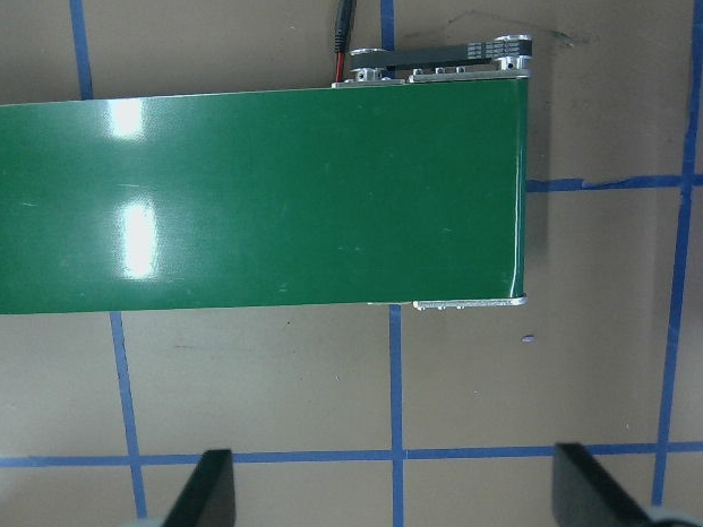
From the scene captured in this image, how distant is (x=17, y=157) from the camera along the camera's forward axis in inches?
14.28

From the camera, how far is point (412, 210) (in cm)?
36.2

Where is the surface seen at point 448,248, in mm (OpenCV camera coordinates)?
(68, -11, 365)

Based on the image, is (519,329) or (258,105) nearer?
(258,105)

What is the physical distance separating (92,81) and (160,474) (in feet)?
1.146

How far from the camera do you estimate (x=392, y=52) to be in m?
0.361

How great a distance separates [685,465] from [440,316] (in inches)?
10.41

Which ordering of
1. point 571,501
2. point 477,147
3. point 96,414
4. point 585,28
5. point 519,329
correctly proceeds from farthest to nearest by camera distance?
point 96,414 > point 519,329 > point 585,28 > point 477,147 > point 571,501

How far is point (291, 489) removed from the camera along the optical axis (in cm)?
48.5

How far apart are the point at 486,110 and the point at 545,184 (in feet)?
0.347

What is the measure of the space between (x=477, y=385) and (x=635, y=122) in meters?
0.250

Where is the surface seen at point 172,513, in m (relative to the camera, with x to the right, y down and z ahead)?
(-0.038, 0.054, 0.113)

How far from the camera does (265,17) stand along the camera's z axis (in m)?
0.400

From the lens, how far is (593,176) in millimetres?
417

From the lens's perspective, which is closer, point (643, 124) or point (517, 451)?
point (643, 124)

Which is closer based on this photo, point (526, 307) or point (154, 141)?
point (154, 141)

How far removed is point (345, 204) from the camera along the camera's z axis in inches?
14.33

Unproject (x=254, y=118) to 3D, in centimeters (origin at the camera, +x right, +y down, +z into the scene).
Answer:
(-6.6, -9.9, 35.6)

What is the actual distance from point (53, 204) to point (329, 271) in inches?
7.89

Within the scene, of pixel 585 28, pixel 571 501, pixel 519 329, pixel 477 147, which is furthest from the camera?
pixel 519 329

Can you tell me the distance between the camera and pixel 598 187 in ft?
1.373

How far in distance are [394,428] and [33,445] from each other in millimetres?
336

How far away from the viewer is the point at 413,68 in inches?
14.52
